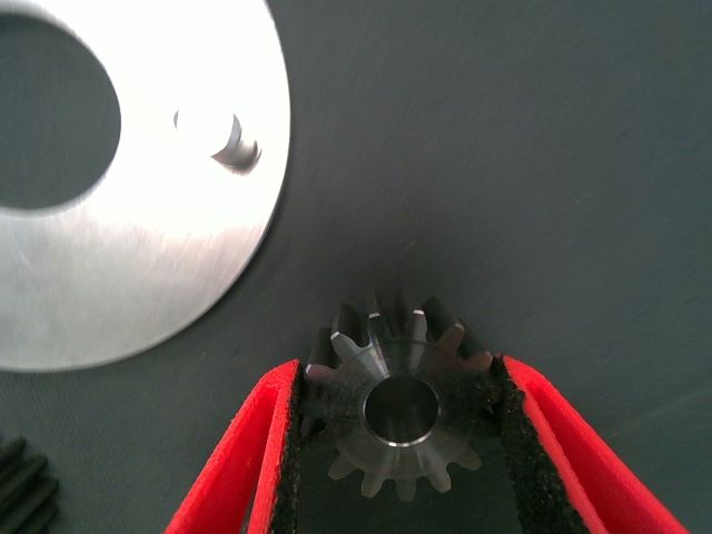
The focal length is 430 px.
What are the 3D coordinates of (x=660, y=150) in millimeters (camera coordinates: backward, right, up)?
(-131, 93, 38)

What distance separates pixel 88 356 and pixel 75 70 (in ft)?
0.254

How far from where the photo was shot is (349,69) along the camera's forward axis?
0.391ft

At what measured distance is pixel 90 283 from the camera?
11.6 centimetres

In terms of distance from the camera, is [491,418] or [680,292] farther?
[680,292]

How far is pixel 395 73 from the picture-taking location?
0.396 ft

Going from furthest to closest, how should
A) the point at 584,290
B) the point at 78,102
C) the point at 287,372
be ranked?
the point at 584,290
the point at 78,102
the point at 287,372

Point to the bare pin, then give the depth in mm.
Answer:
(237, 145), 93 mm

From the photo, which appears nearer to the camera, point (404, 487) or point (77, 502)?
point (404, 487)

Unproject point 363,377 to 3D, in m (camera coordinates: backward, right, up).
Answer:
(-0.085, 0.001, -0.020)

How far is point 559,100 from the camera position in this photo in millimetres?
126

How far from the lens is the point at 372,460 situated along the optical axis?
0.088m

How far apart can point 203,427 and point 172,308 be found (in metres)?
0.040

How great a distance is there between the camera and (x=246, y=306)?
4.99 inches

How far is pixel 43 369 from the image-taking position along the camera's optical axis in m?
0.119

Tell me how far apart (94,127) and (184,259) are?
1.71 inches

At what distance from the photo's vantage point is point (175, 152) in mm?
112

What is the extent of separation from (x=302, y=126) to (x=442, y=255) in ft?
0.182
